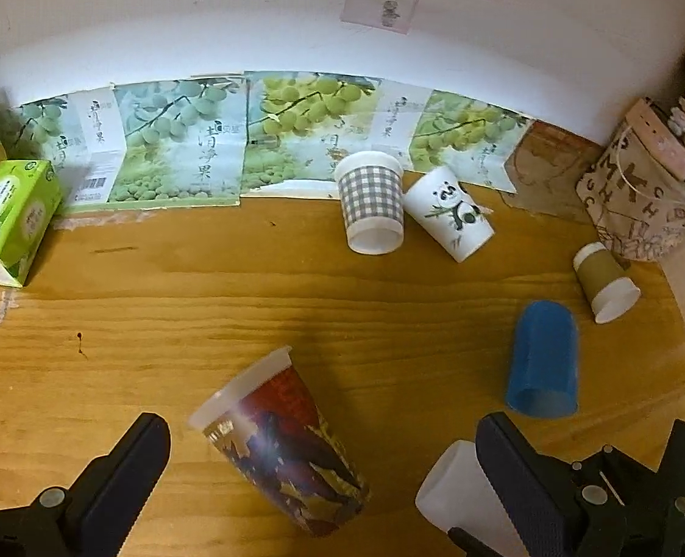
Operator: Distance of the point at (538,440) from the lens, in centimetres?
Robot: approximately 29.4 cm
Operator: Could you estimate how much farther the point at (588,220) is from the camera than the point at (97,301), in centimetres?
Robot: approximately 20.9 cm
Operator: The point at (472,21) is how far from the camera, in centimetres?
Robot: approximately 31.4 cm
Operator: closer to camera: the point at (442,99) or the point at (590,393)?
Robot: the point at (590,393)
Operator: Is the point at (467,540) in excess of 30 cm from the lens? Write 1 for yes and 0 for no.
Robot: 0
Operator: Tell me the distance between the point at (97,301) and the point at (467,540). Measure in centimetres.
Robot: approximately 34.7 cm
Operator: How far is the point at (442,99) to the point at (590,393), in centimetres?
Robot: approximately 37.6 cm
